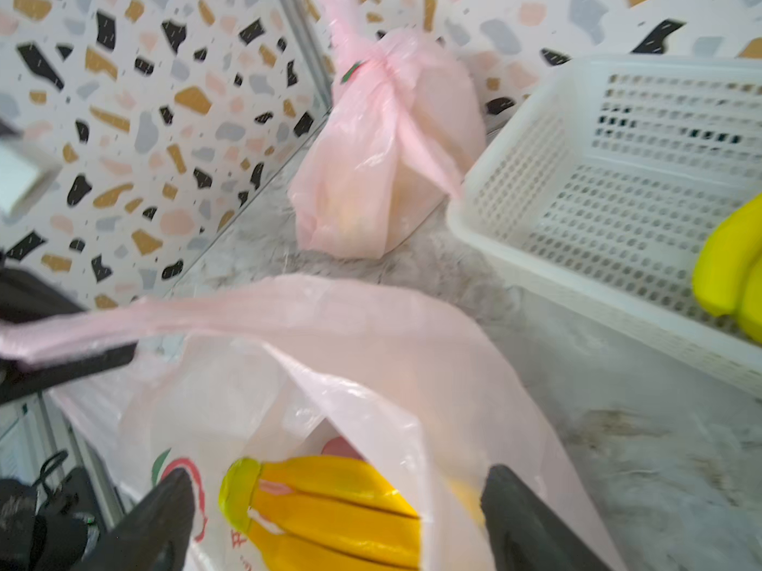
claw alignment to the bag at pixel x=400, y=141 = right: 56 millimeters; up: 40 millimeters
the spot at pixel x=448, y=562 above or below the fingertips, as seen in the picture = below
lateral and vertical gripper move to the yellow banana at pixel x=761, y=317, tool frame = right: 316 millimeters; down: 60 millimeters
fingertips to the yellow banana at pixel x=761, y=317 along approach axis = 173 millimeters
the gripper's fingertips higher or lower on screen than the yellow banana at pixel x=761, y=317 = lower
